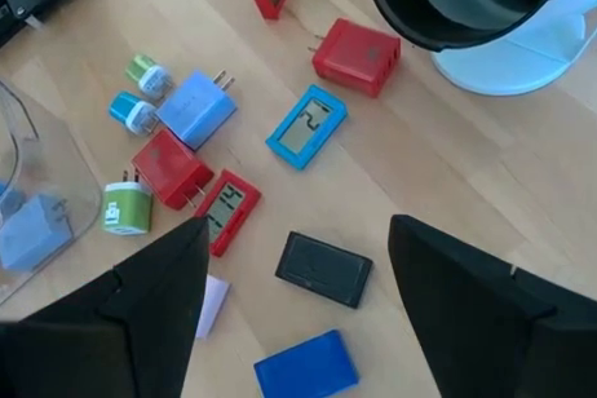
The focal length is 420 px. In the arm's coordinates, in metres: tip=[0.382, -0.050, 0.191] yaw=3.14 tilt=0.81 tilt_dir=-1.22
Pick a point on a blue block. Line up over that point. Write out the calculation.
Blue block: at (35, 231)
Where the gripper would land: (382, 298)
Gap right in the image ≈ -0.287 m
Gap up in the image ≈ 0.060 m
Image right, in the arm's axes = (cos(yaw), sin(yaw)) = (cos(3.14), sin(3.14)) = (-1.000, 0.002)
Image up, in the arm's axes = (-sin(yaw), cos(yaw)) = (-0.002, -1.000)
Move = gap right × image right + gap up × image up = -0.287 × (-1.000, 0.002) + 0.060 × (-0.002, -1.000) = (0.287, -0.061) m
New position = tip + move = (0.382, -0.050) + (0.287, -0.061) = (0.669, -0.111) m
Distance to move = √(0.287² + (-0.061)²) = 0.293 m
Lined up to begin with (within 0.02 m)? 0.293 ≥ 0.02, so no
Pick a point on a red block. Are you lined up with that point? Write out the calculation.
Red block: at (357, 56)
Where the gripper would land: (382, 298)
Gap right in the image ≈ 0.002 m
Gap up in the image ≈ 0.180 m
Image right, in the arm's axes = (cos(yaw), sin(yaw)) = (cos(3.14), sin(3.14)) = (-1.000, 0.002)
Image up, in the arm's axes = (-sin(yaw), cos(yaw)) = (-0.002, -1.000)
Move = gap right × image right + gap up × image up = 0.002 × (-1.000, 0.002) + 0.180 × (-0.002, -1.000) = (-0.002, -0.180) m
New position = tip + move = (0.382, -0.050) + (-0.002, -0.180) = (0.380, -0.230) m
Distance to move = √((-0.002)² + (-0.180)²) = 0.180 m
Lined up (within 0.02 m)? 0.180 ≥ 0.02, so no
